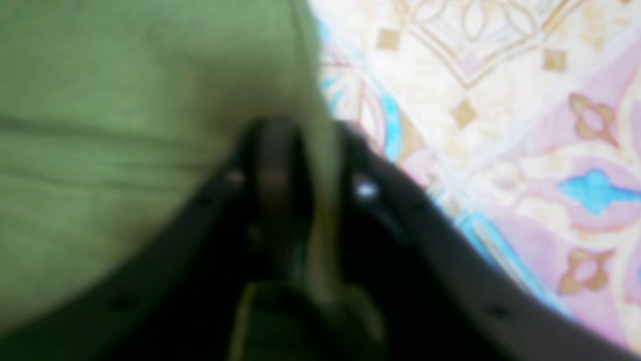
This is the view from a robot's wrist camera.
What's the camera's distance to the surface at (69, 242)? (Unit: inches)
4.2 in.
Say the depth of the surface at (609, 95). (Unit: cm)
11.7 cm.
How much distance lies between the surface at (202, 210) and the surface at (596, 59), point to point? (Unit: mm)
124 mm.
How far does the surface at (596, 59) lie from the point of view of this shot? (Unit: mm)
118 mm.
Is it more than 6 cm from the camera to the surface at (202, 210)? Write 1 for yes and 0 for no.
1
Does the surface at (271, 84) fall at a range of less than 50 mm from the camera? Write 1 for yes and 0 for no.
0
